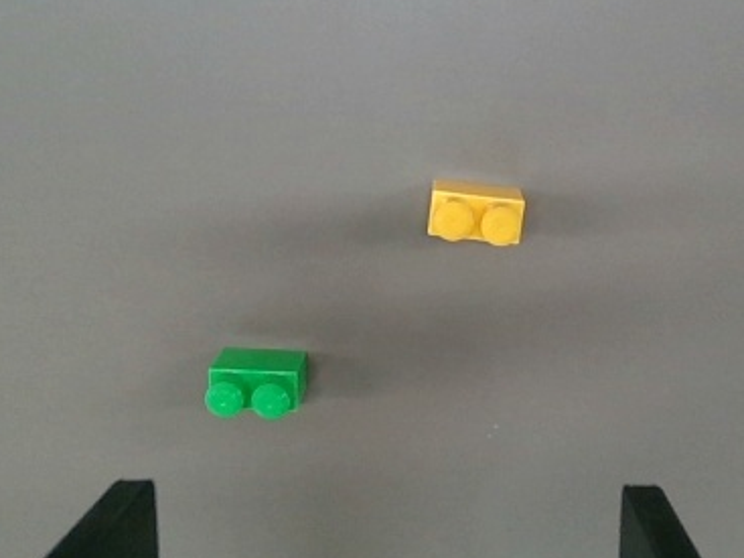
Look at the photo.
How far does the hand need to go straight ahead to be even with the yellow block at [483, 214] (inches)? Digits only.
14.0
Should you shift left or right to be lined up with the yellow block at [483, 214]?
right
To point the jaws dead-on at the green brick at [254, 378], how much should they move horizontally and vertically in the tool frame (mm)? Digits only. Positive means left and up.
121, -93
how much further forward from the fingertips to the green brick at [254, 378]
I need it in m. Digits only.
0.376
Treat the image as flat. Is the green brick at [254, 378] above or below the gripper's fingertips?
above
